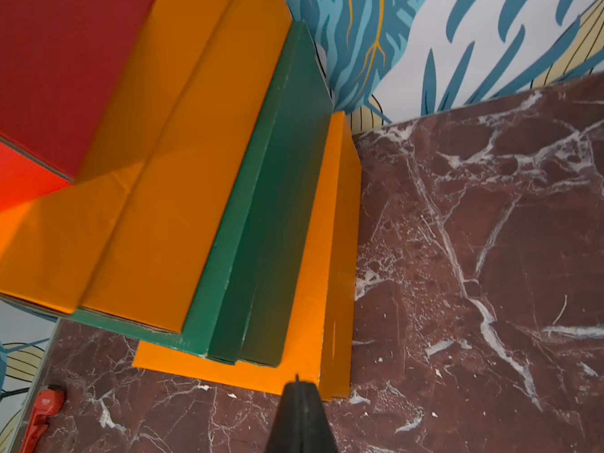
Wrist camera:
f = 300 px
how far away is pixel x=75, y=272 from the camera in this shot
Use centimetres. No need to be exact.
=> 15
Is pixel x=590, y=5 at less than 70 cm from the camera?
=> yes
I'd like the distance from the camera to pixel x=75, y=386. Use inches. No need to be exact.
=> 22
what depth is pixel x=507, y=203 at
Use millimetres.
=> 402
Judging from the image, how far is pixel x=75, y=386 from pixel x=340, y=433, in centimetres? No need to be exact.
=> 51
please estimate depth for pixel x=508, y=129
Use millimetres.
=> 444
